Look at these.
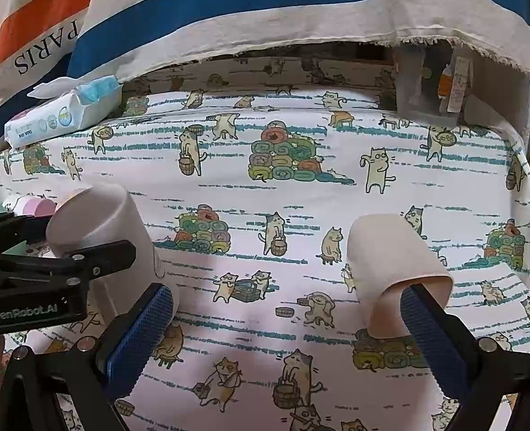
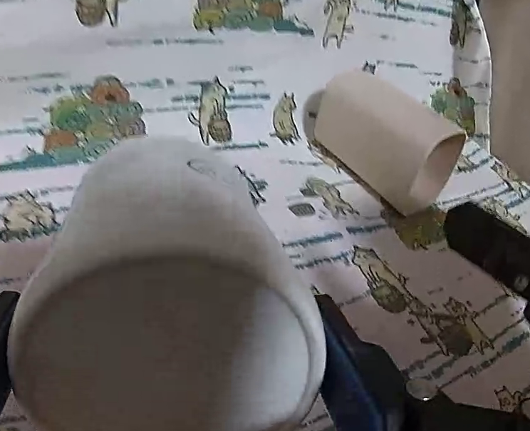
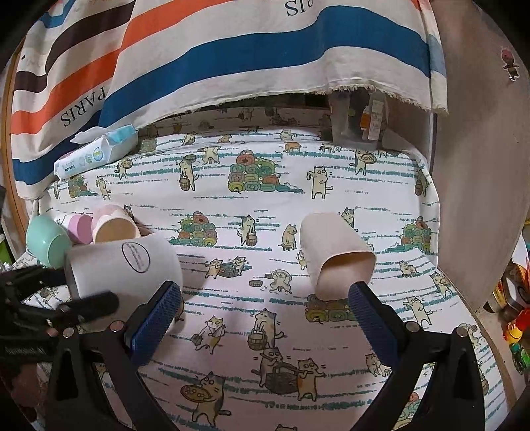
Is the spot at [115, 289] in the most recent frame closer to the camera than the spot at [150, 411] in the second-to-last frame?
Nope

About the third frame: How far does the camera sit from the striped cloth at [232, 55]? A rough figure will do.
9 in

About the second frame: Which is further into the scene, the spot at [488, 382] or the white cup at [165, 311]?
The spot at [488, 382]

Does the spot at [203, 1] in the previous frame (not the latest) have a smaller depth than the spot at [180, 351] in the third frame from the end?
Nope

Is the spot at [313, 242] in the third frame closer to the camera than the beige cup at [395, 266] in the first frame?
Nope

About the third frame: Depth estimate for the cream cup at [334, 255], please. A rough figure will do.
7 in

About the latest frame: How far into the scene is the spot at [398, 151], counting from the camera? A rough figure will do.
11 in

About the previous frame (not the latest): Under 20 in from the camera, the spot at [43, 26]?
Yep

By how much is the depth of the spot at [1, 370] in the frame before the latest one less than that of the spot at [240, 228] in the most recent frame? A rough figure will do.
10 in

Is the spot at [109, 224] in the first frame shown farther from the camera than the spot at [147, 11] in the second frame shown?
Nope

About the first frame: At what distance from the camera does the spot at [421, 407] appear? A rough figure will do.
5 in

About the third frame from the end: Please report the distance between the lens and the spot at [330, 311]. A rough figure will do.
9 in

